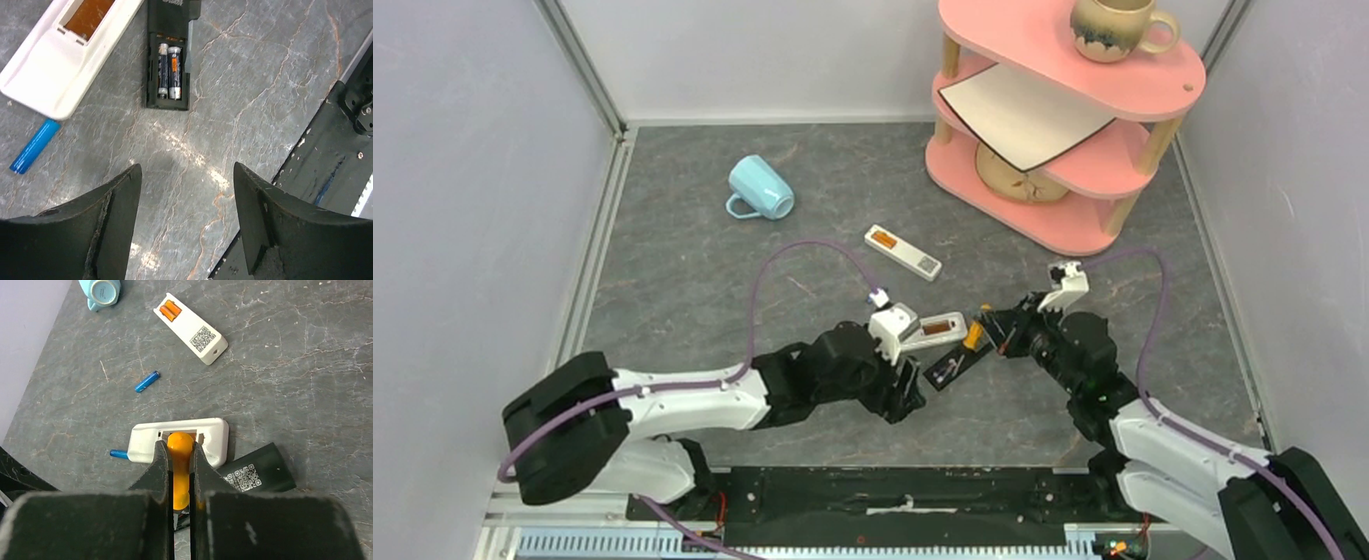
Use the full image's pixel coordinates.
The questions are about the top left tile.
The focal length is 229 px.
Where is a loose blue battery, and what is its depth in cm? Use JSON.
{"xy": [34, 145], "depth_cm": 15.9}
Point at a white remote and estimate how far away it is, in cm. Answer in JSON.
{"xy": [55, 64], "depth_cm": 15.4}
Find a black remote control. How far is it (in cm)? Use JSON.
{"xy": [167, 96], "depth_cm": 19.2}
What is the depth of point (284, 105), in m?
0.247
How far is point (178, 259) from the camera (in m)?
0.202
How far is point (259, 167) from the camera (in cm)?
23.3
